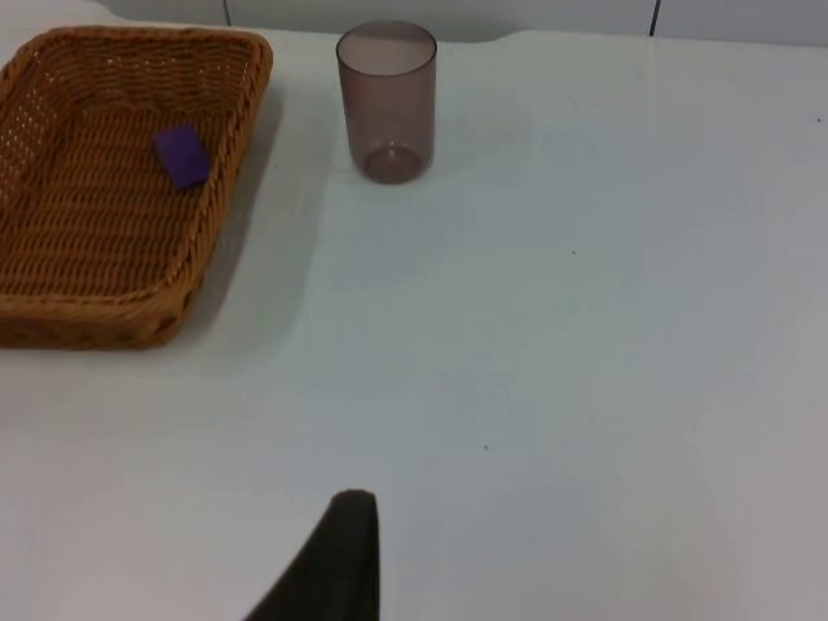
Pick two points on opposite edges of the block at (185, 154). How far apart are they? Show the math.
Physical size ~ 3.4 cm
Endpoints: (163, 168), (203, 145)
Size in the image = sqrt((203 - 163)**2 + (168 - 145)**2) = 46 px
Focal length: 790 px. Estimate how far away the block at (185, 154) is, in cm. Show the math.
Distance = focal length * physical size / size in the image = 790 * 3.4 / 46 = 58.4 cm
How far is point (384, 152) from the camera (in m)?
0.570
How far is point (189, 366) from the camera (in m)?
0.486
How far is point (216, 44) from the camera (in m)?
0.621
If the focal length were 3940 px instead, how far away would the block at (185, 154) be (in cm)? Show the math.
Distance = focal length * physical size / size in the image = 3940 * 3.4 / 46 = 291.2 cm
